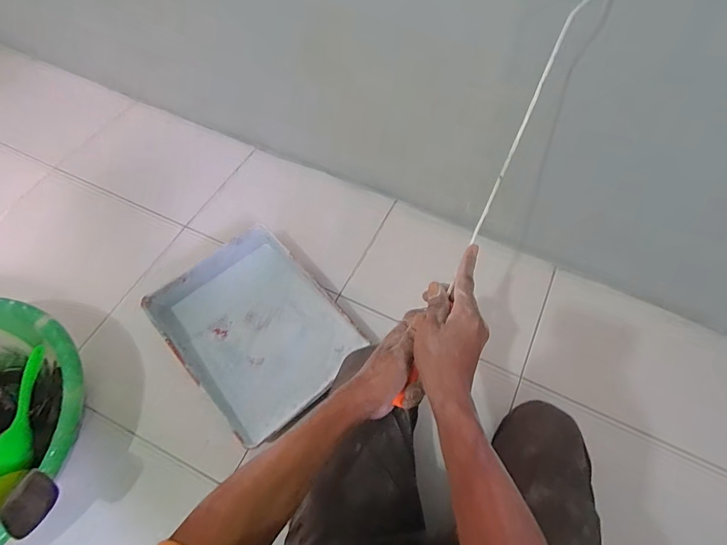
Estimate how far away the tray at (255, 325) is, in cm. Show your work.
Opposite edges: (203, 259), (314, 405)
Actual span ≈ 35.6 cm
Span in pixels = sqrt((314 - 203)^2 + (405 - 259)^2) = 183 px
Focal length ≈ 420 px
Depth = focal length * actual span / span in pixels = 420 * 35.6 / 183 = 81.7 cm
